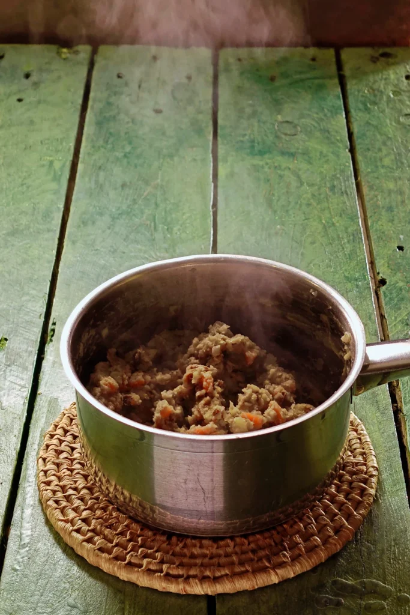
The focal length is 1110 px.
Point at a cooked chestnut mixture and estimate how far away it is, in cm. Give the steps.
Position in the image: (198, 384)
Edge pixels: (92, 377), (311, 406)
Span in pixels = √((311 - 92)² + (406 - 377)²) = 221 px
True span ≈ 13.6 cm
Depth = focal length · true span / span in pixels = 1110 · 13.6 / 221 = 68.3 cm
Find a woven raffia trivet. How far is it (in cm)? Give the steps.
Position in the image: (197, 554)
Edge pixels: (47, 515), (352, 532)
Span in pixels = √((352 - 47)² + (532 - 515)²) = 305 px
True span ≈ 17.4 cm
Depth = focal length · true span / span in pixels = 1110 · 17.4 / 305 = 63.3 cm
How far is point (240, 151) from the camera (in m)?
1.00
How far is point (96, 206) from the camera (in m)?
0.93
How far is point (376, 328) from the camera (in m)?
0.80
